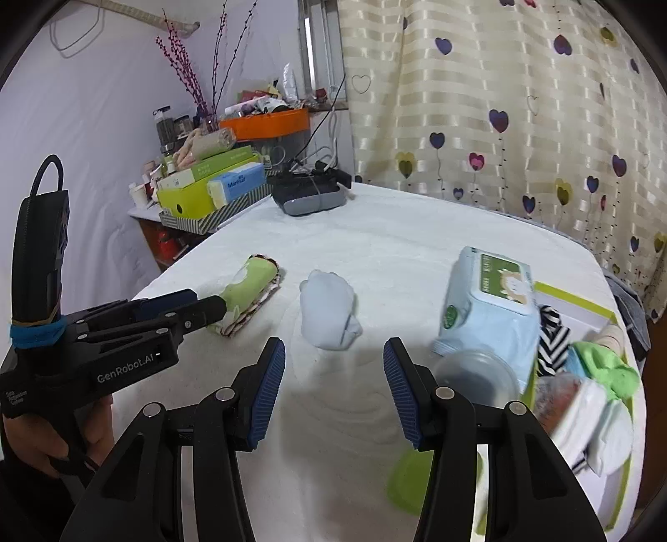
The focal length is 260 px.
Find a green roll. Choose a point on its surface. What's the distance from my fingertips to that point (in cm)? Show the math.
Where the fingertips would meet: pixel (333, 350), depth ~ 12.9 cm
Green roll: pixel (247, 287), depth ~ 28.1 cm
Forward = object depth - fingertip depth = 28.1 - 12.9 = 15.2 cm
Right of the fingertips ~ -9.6 cm
Down from the fingertips ~ -2.7 cm
Total distance = sqrt(forward**2 + right**2 + down**2) = sqrt(15.2**2 + (-9.6)**2 + (-2.7)**2) = 18.2 cm
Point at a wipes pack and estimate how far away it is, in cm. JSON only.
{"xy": [487, 304], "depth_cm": 18.2}
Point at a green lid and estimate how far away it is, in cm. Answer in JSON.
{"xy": [411, 480], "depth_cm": 10.3}
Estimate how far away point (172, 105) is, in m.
0.77
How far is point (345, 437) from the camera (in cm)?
17.8
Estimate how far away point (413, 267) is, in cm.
33.5
